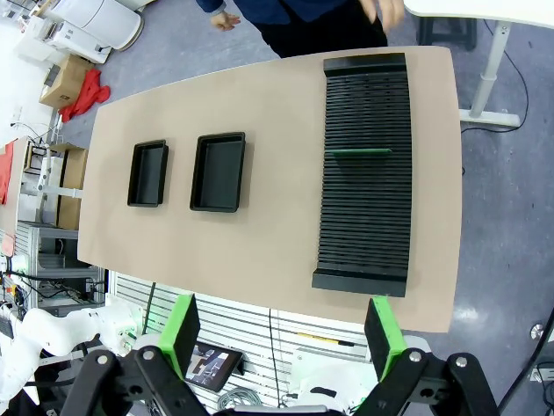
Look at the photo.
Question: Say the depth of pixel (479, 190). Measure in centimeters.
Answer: Close to 128.6 centimetres.

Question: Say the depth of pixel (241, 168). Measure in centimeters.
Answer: Close to 71.3 centimetres.

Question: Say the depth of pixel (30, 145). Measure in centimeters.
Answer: Close to 253.2 centimetres.

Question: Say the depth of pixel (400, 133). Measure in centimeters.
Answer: Close to 57.3 centimetres.

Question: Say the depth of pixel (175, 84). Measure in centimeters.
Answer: Close to 88.0 centimetres.

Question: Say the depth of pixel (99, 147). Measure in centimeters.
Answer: Close to 101.7 centimetres.

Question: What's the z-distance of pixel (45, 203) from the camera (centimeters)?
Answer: Pixel (45, 203) sits about 224.5 centimetres away.

